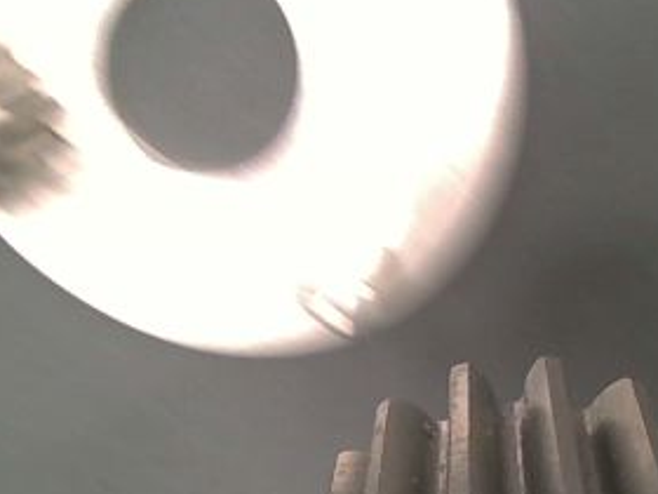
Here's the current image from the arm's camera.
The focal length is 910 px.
the point at column 306, row 365 or the point at column 546, row 389 nearer to camera -> The point at column 546, row 389 is nearer the lens.
I'd like to know which is nearer the camera: the point at column 529, row 114 or the point at column 200, row 368. -> Going with the point at column 529, row 114.
For this image, is the camera closer to the point at column 351, row 314 or not, when compared with the point at column 630, row 57? -> No.
So how far away from us is the point at column 198, row 43 in this picture in m? Round it. -> That's 0.21 meters.
